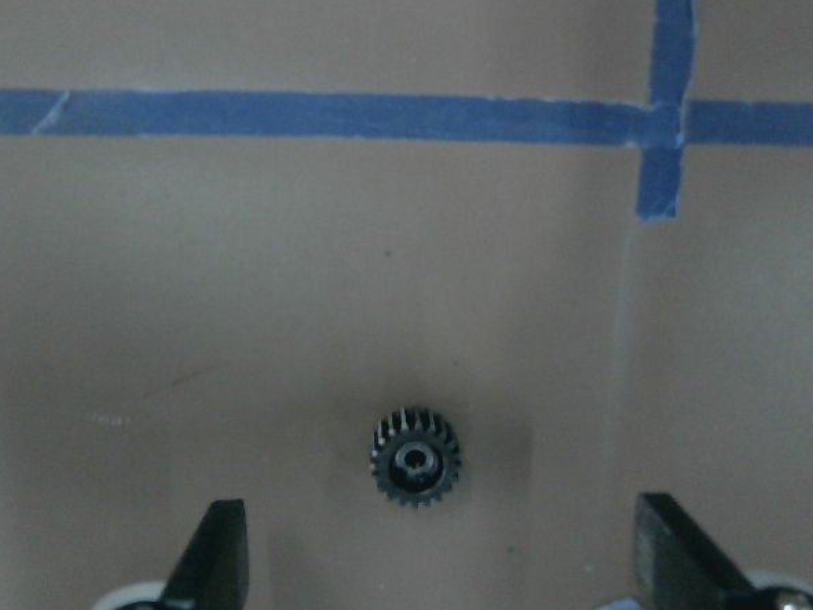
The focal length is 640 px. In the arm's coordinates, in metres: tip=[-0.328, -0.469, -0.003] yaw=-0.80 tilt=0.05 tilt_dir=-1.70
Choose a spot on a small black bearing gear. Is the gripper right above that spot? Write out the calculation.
Small black bearing gear: at (414, 457)
Where the gripper would land: (434, 503)
Error right in the image ≈ -0.006 m
Error up in the image ≈ 0.014 m
Image right, in the arm's axes = (cos(yaw), sin(yaw)) = (cos(-0.80), sin(-0.80)) = (0.697, -0.717)
Image up, in the arm's axes = (-sin(yaw), cos(yaw)) = (0.717, 0.697)
Move = error right × image right + error up × image up = -0.006 × (0.697, -0.717) + 0.014 × (0.717, 0.697) = (0.006, 0.014) m
Target = tip + move = (-0.328, -0.469) + (0.006, 0.014) = (-0.322, -0.455) m
Length of the move = √(0.006² + 0.014²) = 0.015 m
Lined up (within 0.02 m)? 0.015 < 0.02, so yes
